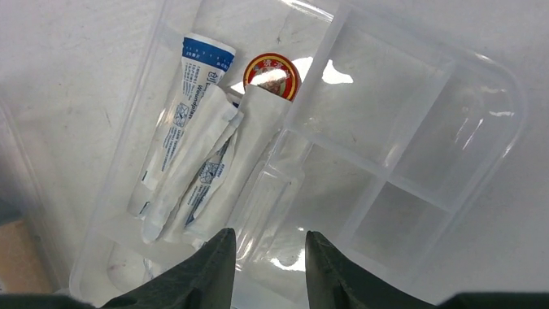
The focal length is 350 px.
Query: How far is the red-capped tin @ x=270, y=73 from the end of the gripper fingers (mm)?
Result: Approximately 76 millimeters.
